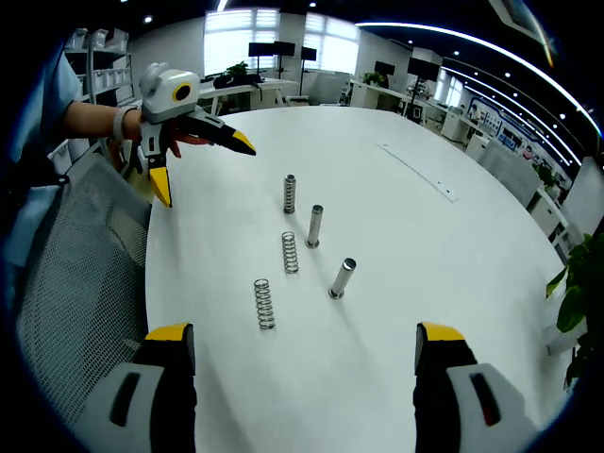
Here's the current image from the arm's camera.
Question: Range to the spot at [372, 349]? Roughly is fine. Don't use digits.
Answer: Seventeen centimetres.

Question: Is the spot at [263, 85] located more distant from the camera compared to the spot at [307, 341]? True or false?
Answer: True.

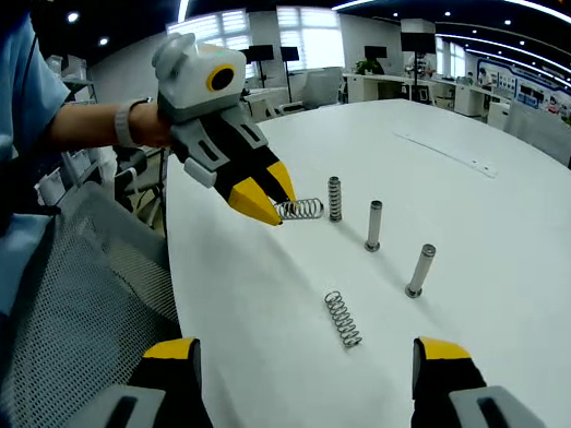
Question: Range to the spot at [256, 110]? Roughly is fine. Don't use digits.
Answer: Two hundred forty-nine centimetres.

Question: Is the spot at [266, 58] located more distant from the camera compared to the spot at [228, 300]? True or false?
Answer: True.

